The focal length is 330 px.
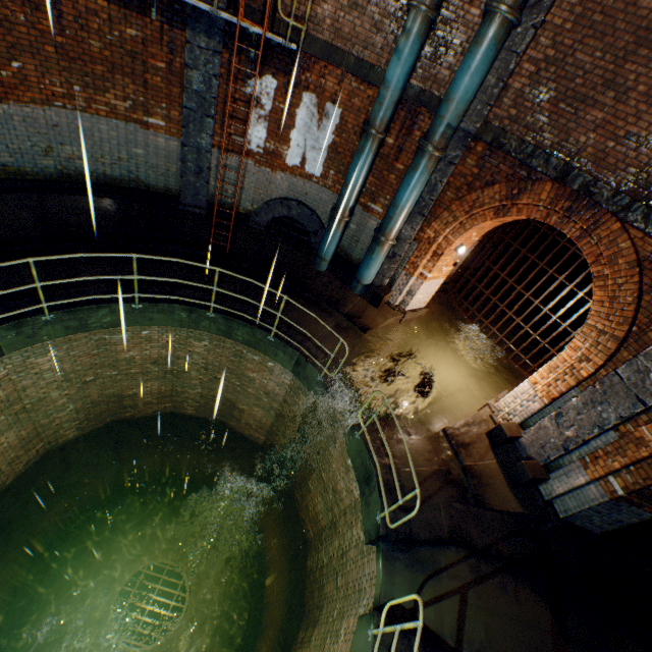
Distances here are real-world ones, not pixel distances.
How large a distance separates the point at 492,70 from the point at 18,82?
28.6 ft

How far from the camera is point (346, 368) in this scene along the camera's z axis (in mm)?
7496

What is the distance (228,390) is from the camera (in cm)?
968

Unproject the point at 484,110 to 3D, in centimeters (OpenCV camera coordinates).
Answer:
(303, -412, 623)

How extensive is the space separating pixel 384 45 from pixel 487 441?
842cm

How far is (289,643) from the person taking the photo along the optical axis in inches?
315

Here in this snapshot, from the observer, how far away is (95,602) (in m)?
11.3

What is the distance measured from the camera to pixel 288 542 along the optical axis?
34.6 ft

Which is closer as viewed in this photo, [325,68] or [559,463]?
[559,463]

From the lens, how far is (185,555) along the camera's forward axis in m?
13.0

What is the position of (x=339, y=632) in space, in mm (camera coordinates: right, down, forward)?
(246, 5466, 5820)

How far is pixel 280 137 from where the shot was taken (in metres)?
7.90

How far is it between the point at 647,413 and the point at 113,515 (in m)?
16.5

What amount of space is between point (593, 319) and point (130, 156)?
10.4 meters

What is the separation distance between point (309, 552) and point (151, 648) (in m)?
7.39

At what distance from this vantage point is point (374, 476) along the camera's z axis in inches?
229

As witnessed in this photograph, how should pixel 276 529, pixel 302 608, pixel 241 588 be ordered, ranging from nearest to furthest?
1. pixel 302 608
2. pixel 276 529
3. pixel 241 588

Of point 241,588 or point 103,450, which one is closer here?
point 103,450

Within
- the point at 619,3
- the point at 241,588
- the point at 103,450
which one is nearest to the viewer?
the point at 619,3

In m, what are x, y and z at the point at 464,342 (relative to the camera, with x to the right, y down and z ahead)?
(4.29, 0.52, 10.14)

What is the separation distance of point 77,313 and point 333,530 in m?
7.21

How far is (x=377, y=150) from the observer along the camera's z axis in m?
7.25

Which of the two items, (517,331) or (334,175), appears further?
(517,331)
